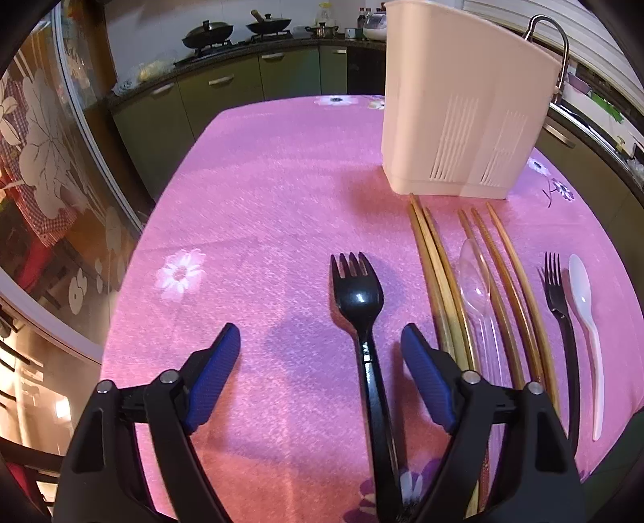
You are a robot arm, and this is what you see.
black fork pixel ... 360,305
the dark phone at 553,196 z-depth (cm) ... Dark phone not found
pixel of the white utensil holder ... 463,120
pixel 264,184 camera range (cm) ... 22
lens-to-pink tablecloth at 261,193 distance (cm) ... 21
